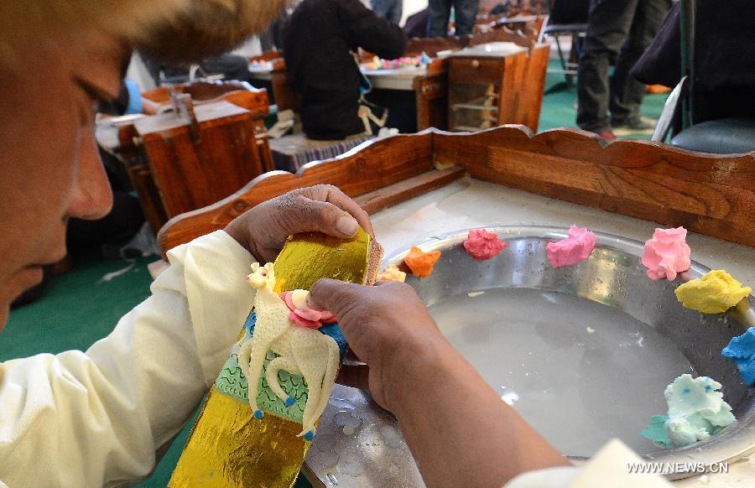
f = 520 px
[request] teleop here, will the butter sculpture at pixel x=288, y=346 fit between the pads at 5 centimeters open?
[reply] no
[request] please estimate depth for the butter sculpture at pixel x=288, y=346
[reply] 49.3 centimeters
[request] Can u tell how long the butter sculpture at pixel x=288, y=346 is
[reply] 17.5 centimeters
